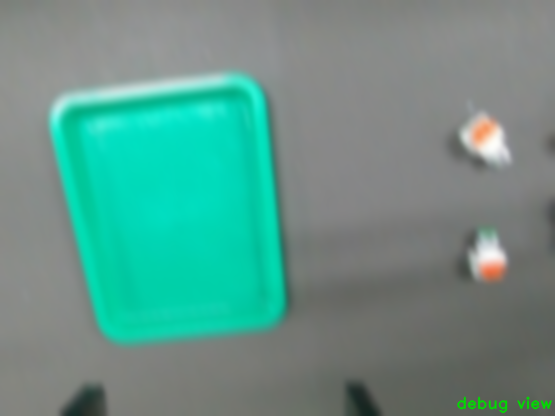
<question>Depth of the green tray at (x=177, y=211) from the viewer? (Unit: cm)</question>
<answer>55.1</answer>
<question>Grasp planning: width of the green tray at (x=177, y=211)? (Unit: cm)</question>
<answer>26.5</answer>
